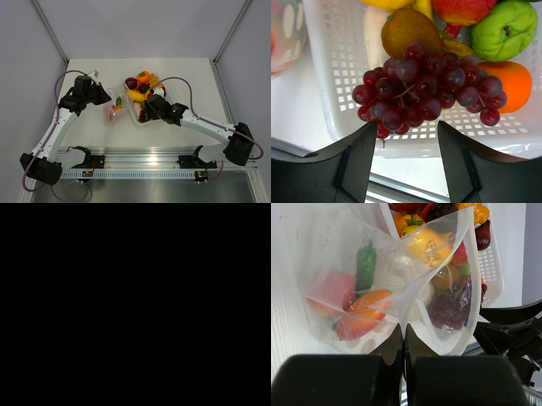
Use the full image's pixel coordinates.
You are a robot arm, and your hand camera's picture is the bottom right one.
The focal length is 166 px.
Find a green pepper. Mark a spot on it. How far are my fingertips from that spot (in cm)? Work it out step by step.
Where the fingertips would meet: pixel (404, 327), depth ≈ 14.9 cm
Green pepper: pixel (365, 266), depth ≈ 28.7 cm
Forward = object depth − fingertip depth = 28.7 − 14.9 = 13.8 cm
Right of the fingertips ≈ -7.0 cm
Down from the fingertips ≈ -8.8 cm
Distance = √(forward² + right² + down²) = √(13.8² + (-7.0)² + (-8.8)²) = 17.8 cm
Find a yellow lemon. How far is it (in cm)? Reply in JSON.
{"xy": [429, 245], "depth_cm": 26.6}
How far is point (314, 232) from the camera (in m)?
0.29
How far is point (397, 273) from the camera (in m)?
0.29
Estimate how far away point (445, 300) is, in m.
0.33
